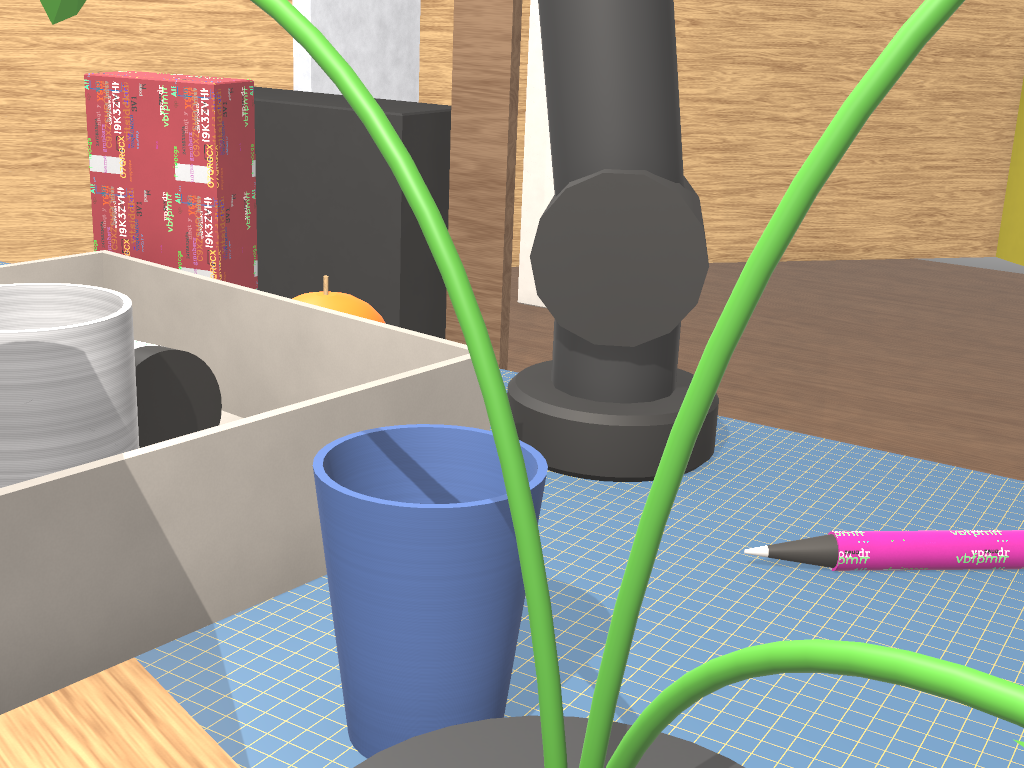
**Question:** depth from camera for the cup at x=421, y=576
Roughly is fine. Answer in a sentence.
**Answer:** Looking through the camera, the cup at x=421, y=576 is about 0.36 m away.

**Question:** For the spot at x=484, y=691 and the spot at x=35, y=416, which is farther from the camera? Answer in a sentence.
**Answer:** Of the spot at x=484, y=691 and the spot at x=35, y=416, the one sitting further away is the spot at x=35, y=416.

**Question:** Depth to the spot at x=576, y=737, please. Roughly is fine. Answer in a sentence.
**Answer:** The spot at x=576, y=737 appears at a camera distance of 0.26 m.

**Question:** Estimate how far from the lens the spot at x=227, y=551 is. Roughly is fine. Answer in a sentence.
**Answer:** From where the picture was taken, the spot at x=227, y=551 is about 0.47 m away.

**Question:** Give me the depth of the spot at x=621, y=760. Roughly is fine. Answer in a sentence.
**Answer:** The image puts the spot at x=621, y=760 at a depth of 0.19 m.

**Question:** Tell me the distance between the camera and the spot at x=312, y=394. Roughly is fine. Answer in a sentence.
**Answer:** The spot at x=312, y=394 appears at a camera distance of 0.65 m.

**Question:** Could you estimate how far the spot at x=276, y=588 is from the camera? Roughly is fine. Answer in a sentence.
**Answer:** The camera is separated from the spot at x=276, y=588 by 0.50 m.

